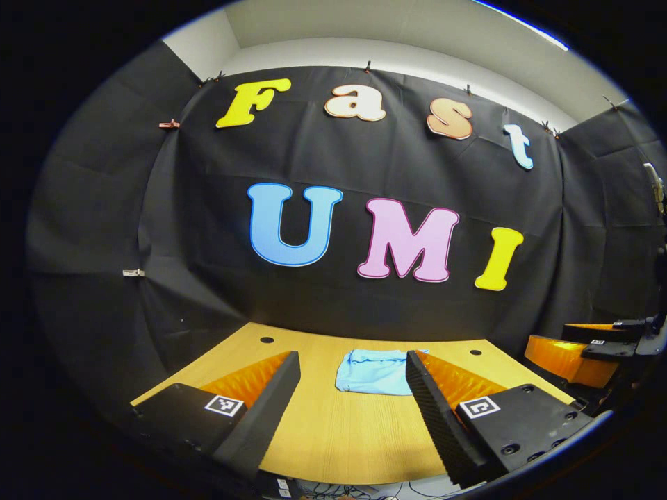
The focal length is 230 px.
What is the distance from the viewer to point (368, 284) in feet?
2.581

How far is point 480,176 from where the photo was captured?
693 millimetres

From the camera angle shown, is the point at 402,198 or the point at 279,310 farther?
the point at 279,310

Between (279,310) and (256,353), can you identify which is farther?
(279,310)

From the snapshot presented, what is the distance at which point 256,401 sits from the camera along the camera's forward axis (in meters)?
0.081

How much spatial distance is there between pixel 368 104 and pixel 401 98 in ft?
0.476

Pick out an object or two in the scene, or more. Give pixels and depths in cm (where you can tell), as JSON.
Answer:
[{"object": "dark stand", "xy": [665, 257]}, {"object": "light blue shirt", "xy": [374, 371], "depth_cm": 60.2}, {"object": "wooden table", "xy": [342, 437]}]

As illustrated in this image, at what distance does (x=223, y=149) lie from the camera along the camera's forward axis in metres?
0.753

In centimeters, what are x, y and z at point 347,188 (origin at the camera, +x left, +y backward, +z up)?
(-4.3, -75.4, 24.2)

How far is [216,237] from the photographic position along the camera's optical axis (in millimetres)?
794

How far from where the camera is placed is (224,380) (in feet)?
0.325

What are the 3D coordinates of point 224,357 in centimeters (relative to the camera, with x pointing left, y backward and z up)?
(36.7, -59.1, -38.7)

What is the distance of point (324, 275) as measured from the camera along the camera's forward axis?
0.794 m

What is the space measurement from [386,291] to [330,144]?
2.122ft

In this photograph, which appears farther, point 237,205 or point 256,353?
point 237,205

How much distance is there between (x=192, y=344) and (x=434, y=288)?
3.429ft

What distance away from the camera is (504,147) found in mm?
656

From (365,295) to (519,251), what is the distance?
2.257ft
